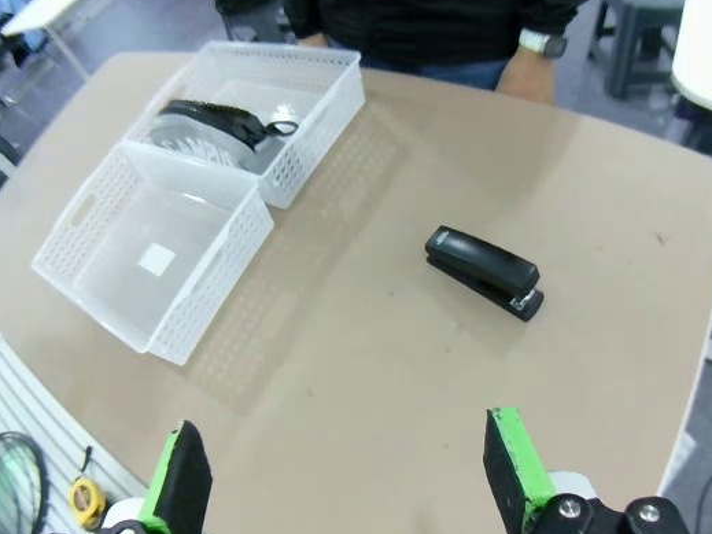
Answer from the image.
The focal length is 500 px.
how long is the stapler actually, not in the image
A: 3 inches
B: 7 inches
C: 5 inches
C: 5 inches
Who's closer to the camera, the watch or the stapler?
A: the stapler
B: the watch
A: the stapler
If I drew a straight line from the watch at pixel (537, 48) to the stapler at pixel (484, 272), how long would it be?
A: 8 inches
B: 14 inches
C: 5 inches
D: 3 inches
B: 14 inches
